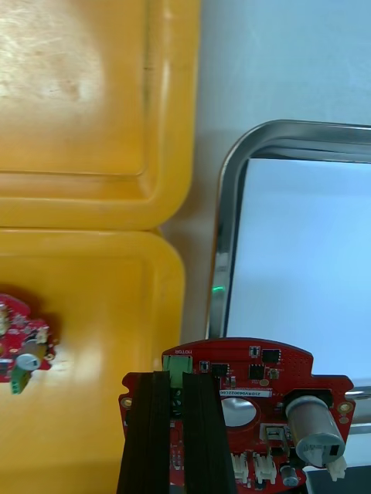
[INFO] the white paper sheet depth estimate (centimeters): 25
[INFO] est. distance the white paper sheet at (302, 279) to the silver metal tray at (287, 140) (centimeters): 12
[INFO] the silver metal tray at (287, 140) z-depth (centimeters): 19
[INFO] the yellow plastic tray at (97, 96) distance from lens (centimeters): 19
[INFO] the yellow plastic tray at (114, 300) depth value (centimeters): 23
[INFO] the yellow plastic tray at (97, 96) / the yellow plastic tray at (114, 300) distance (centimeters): 14
